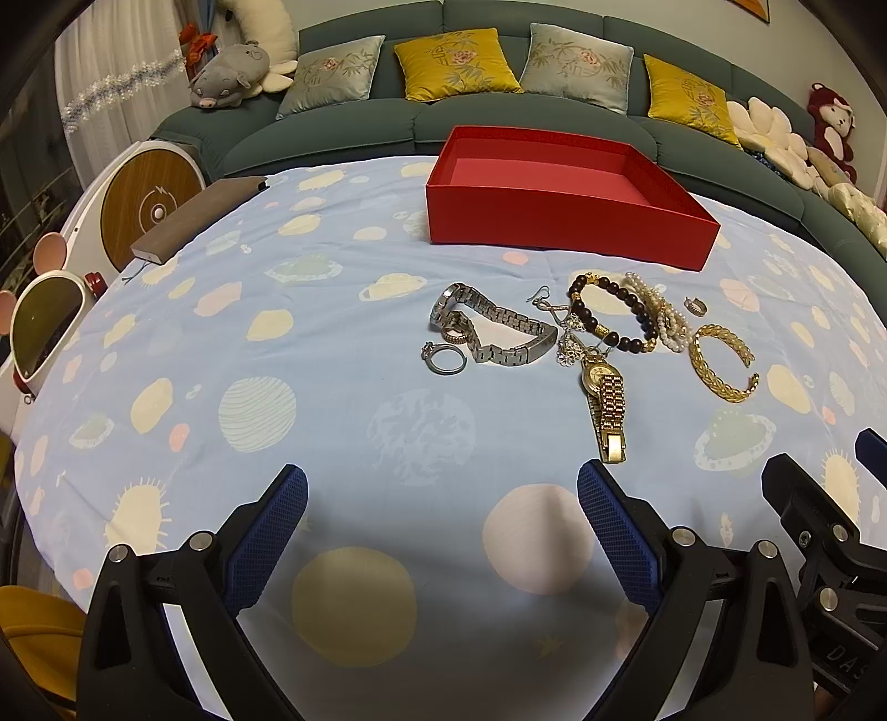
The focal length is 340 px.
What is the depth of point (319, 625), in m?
0.10
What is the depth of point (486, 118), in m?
0.76
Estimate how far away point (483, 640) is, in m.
0.10
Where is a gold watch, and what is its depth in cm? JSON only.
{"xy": [602, 379], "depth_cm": 15.9}
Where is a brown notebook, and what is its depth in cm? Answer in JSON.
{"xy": [226, 193], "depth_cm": 38.3}
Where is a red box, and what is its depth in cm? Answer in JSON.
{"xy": [497, 208], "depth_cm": 22.5}
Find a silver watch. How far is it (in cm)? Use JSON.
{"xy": [454, 324], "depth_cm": 19.6}
